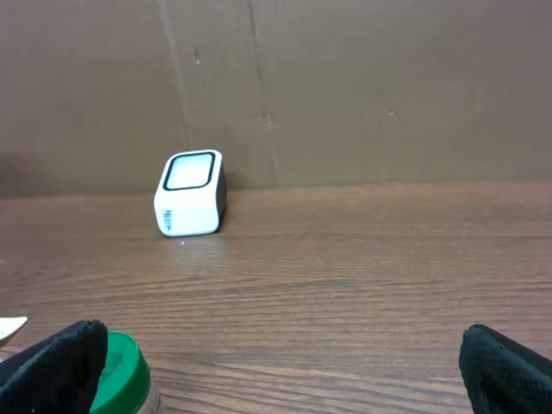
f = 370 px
Looking through the camera, the surface at 50,116 is about 70.5 cm away.
distance from the surface at 268,227 to the surface at 481,136 is roughly 34.3 cm
From the camera's viewpoint, the closer of the surface at 94,55 and the surface at 268,227 is the surface at 268,227.
The surface at 431,140 is at a depth of 56.4 cm.
The z-distance from the camera to the surface at 481,136 is 54.4 cm.
The distance separating the surface at 385,92 and the surface at 431,140 is roughly 10.3 cm.
